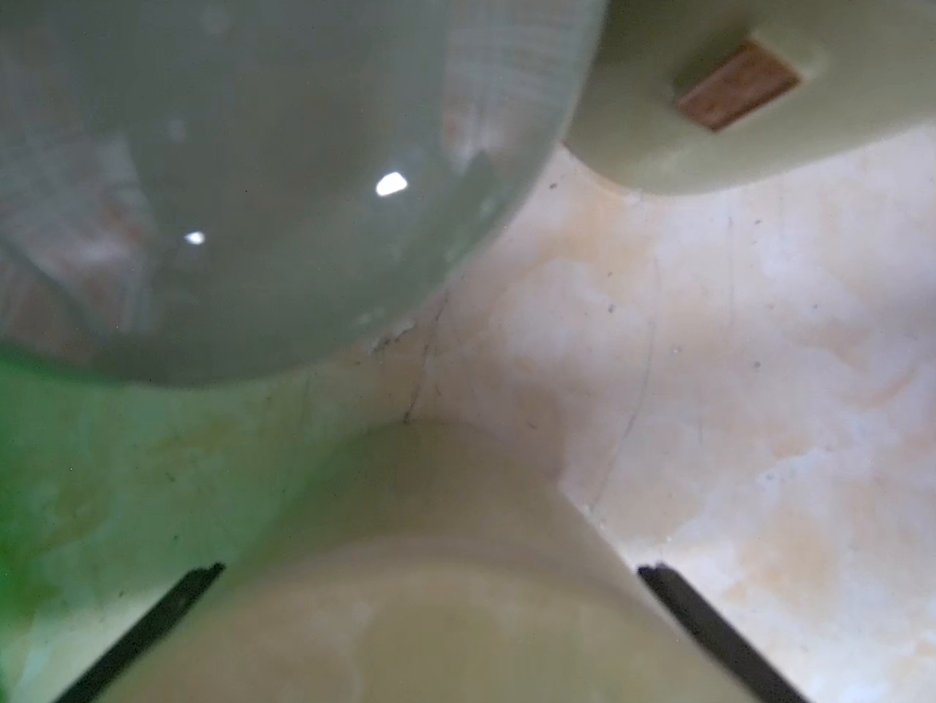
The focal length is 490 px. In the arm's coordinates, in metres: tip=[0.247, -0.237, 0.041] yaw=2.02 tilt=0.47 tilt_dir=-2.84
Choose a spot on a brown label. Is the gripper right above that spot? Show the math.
Brown label: pixel (735, 84)
Spot straight below the gripper: (415, 526)
Offset right in the image ≈ 0.043 m
Offset up in the image ≈ 0.082 m
Image right, in the arm's axes = (cos(yaw), sin(yaw)) = (cos(2.02), sin(2.02)) = (-0.434, 0.901)
Image up, in the arm's axes = (-sin(yaw), cos(yaw)) = (-0.901, -0.434)
Move = offset right · image right + offset up · image up = 0.043 · (-0.434, 0.901) + 0.082 · (-0.901, -0.434) = (-0.093, 0.003) m
Goal = tip + move = (0.247, -0.237) + (-0.093, 0.003) = (0.154, -0.234) m
Length of the move = √((-0.093)² + 0.003²) = 0.093 m
Lined up (within 0.02 m)? 0.093 ≥ 0.02, so no
